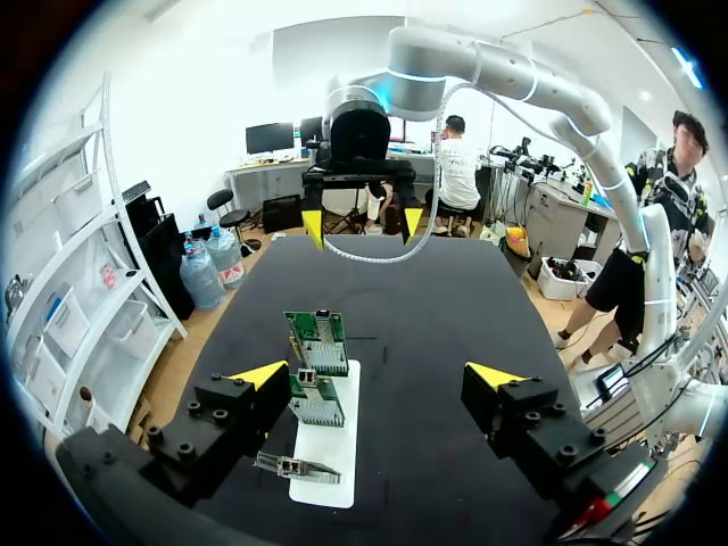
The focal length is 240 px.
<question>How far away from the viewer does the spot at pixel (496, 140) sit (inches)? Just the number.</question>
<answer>89</answer>
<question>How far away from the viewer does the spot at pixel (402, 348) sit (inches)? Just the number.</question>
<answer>15</answer>
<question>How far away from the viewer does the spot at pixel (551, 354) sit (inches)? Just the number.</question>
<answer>14</answer>
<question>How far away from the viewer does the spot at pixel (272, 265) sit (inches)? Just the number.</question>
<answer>23</answer>
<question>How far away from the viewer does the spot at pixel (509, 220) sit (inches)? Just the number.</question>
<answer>84</answer>
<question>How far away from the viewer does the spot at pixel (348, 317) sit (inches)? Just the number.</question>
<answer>17</answer>
